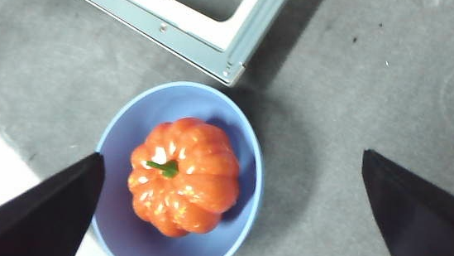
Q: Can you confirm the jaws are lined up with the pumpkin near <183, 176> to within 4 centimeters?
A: nope
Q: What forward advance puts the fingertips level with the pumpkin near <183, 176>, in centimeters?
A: I'd say 10.4 centimeters.
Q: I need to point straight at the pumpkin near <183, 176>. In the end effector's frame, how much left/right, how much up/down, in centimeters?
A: Shift 3.4 centimeters left and 8.3 centimeters down.
